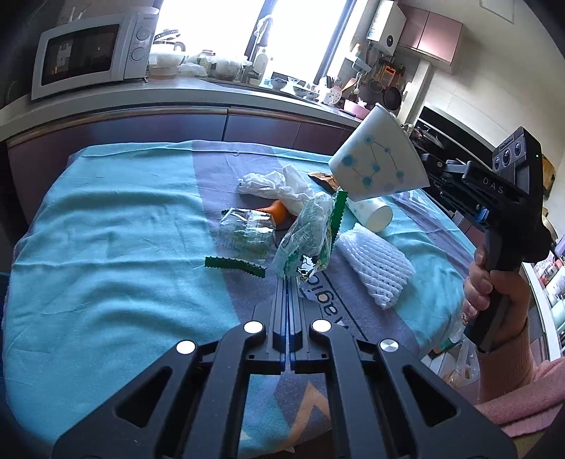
how far the tabletop at (106, 219) from point (308, 98)
(Unit: cm)
142.7 centimeters.
how far point (300, 94) from the green-printed wrapper at (307, 240)
(Unit: cm)
140.0 centimeters.
how far point (273, 178) from point (117, 317)
(Unit: cm)
24.1 centimeters.
how far point (331, 333) from point (355, 94)
(Unit: cm)
197.5 centimeters.
Need the closer of the green-printed wrapper at (307, 240) and the tabletop at (106, 219) to the camera.
The green-printed wrapper.
Checking: how far is point (308, 98) from my camera right now? (Unit: cm)
126.2 centimeters.
Would point (355, 94) be farther from the viewpoint than point (266, 43)? (Y/N)
Y.
